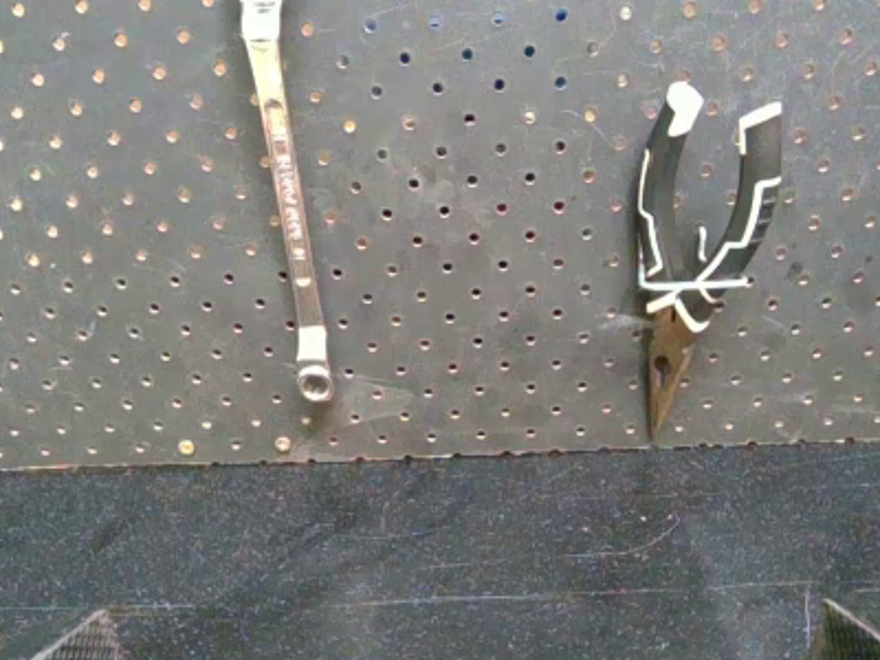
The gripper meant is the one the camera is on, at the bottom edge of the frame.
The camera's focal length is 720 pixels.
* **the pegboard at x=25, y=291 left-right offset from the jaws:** 21.9 cm to the left
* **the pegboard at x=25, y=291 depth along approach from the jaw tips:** 24.0 cm
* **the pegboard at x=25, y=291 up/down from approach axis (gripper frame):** 3.8 cm down
